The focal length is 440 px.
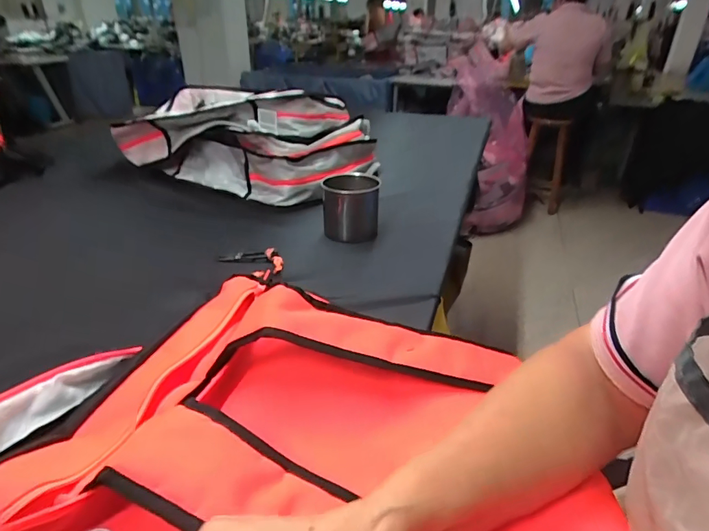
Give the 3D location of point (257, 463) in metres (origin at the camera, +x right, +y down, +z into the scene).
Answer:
(-0.069, 0.142, 0.315)

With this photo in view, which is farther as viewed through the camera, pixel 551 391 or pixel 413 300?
pixel 413 300

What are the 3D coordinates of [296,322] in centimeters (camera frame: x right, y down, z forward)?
(-5.3, 5.2, 40.5)

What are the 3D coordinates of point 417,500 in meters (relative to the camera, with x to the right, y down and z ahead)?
(0.034, 0.128, 0.239)

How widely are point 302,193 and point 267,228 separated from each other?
0.121 meters

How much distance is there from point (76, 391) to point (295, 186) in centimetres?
54.5

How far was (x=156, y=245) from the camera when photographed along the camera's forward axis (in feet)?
2.817

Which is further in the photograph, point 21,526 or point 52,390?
point 52,390

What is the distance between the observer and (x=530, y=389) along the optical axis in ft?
1.006

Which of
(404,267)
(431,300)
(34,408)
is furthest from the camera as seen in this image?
(404,267)

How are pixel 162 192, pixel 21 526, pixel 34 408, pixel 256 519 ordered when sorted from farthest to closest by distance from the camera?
pixel 162 192, pixel 34 408, pixel 21 526, pixel 256 519

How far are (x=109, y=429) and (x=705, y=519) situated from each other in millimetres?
391

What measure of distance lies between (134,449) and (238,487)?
3.37 inches

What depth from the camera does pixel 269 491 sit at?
0.994 feet

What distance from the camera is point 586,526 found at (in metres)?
0.301

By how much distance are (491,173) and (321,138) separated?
5.267ft

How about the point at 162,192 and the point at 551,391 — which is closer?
the point at 551,391

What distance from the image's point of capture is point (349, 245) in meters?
0.749

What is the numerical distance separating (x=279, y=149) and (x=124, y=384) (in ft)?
1.937

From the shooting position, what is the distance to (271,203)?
88.1cm

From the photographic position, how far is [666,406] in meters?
0.189

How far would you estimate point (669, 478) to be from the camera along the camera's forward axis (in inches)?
7.19

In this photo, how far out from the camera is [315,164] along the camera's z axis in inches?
34.61
